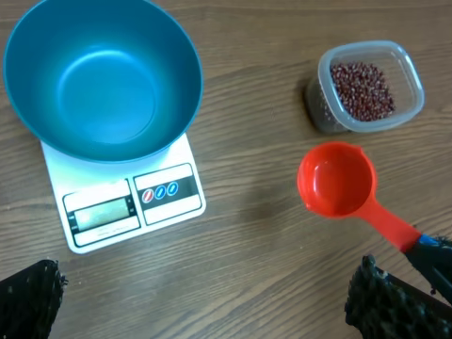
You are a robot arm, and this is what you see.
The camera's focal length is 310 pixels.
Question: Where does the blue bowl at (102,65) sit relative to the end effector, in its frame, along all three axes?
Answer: Left 0.118 metres / up 0.029 metres / forward 0.276 metres.

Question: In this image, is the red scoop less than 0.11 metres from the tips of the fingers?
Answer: No.

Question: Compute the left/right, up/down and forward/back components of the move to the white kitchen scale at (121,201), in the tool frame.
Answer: Left 0.096 metres / down 0.101 metres / forward 0.208 metres.

